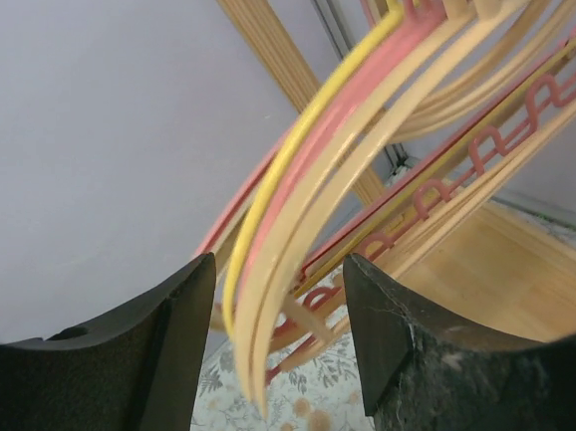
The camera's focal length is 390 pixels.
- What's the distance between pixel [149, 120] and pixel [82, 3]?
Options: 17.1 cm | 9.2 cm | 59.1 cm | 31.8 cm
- 17.1 cm
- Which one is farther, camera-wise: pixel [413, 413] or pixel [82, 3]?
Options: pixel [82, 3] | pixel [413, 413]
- pixel [82, 3]
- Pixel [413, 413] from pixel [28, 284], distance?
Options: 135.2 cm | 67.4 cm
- 67.4 cm
